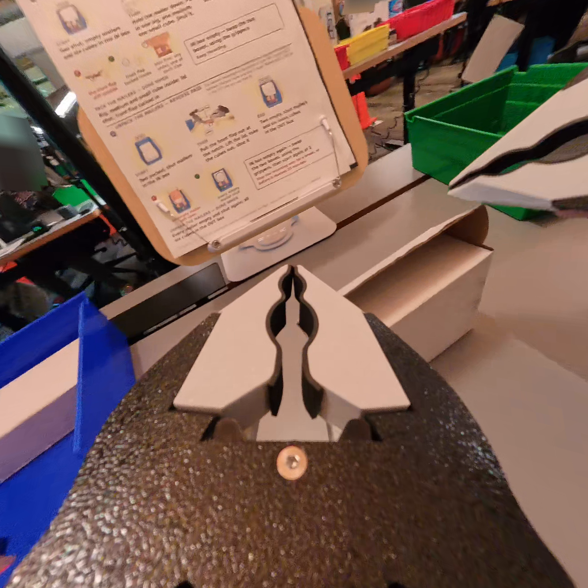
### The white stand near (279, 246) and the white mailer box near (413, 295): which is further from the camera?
the white stand

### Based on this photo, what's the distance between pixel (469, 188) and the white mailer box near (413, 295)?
around 8 centimetres

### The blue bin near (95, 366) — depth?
around 28 centimetres

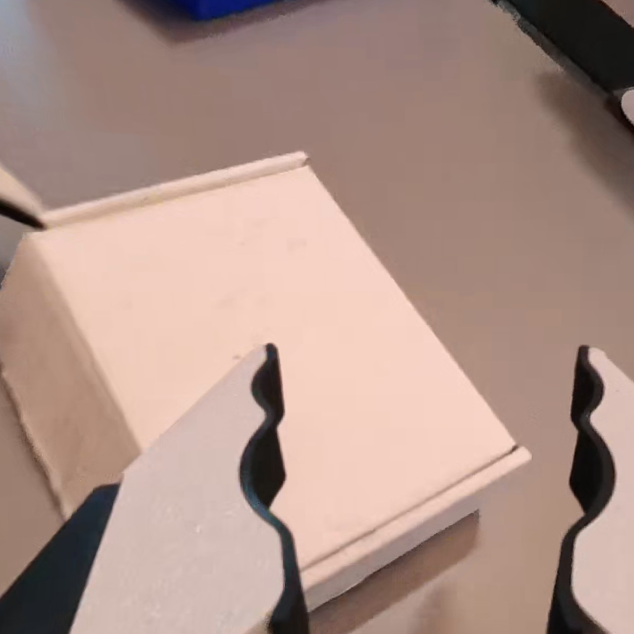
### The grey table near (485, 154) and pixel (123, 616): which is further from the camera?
the grey table near (485, 154)

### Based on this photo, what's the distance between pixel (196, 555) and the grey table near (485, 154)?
around 34 centimetres

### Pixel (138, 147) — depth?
around 34 centimetres

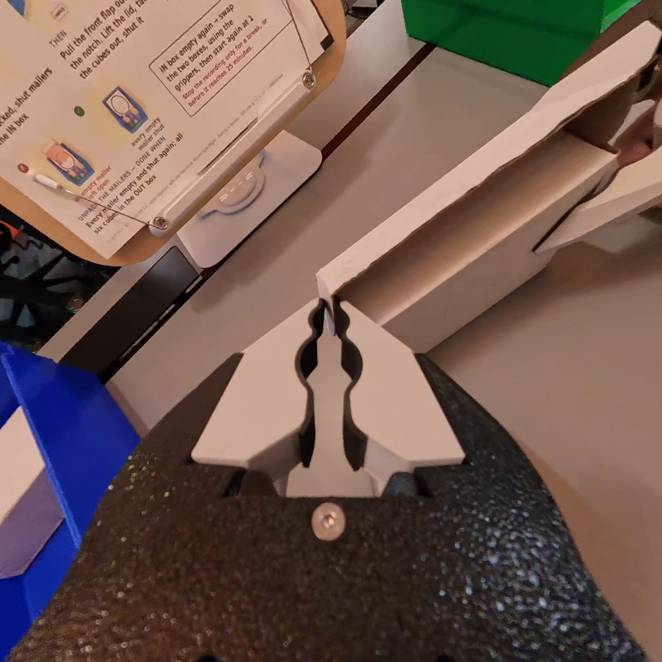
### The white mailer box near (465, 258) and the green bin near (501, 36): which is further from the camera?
the green bin

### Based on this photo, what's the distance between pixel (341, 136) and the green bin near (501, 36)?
around 19 centimetres

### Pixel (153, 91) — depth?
around 23 centimetres

